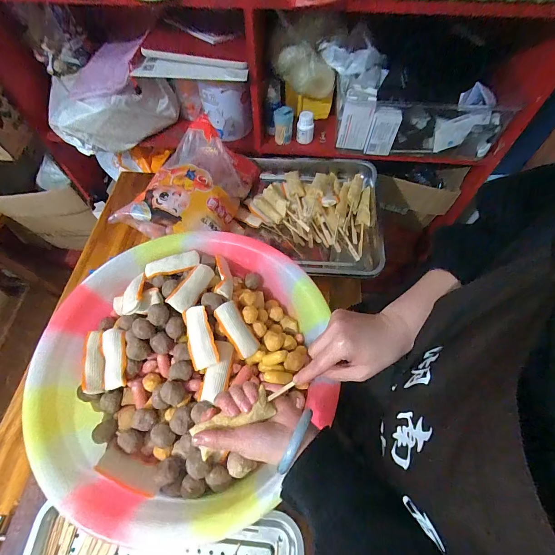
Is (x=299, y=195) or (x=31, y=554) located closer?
(x=31, y=554)

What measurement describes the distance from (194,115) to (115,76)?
21.6 centimetres

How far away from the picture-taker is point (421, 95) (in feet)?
2.268

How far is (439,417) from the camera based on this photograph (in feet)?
0.810

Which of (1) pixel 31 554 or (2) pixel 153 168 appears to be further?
(2) pixel 153 168

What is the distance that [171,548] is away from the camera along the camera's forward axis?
43.2cm

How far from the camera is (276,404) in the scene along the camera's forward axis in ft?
1.143

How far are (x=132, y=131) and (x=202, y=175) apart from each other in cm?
28.0

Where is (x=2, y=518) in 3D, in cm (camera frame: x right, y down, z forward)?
(-42.3, 37.1, 47.9)

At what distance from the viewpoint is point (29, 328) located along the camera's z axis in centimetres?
134.8

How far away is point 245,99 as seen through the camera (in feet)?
2.484

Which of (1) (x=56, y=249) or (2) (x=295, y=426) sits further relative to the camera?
(1) (x=56, y=249)

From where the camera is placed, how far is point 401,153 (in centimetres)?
77.1

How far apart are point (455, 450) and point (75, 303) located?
0.563 m

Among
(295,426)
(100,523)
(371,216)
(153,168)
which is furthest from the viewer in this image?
(153,168)

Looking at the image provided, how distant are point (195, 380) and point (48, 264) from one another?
1343 millimetres

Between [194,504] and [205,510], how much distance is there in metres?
0.032

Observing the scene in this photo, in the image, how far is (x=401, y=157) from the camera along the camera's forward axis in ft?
2.569

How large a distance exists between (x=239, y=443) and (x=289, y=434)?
0.171ft

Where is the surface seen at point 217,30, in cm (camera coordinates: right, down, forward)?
(-12.2, -49.9, 62.8)

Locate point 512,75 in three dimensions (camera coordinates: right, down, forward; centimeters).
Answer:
(49.0, -42.2, 64.8)

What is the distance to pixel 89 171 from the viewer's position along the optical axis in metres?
1.000

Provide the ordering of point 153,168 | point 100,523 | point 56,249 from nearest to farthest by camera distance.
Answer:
point 100,523, point 153,168, point 56,249
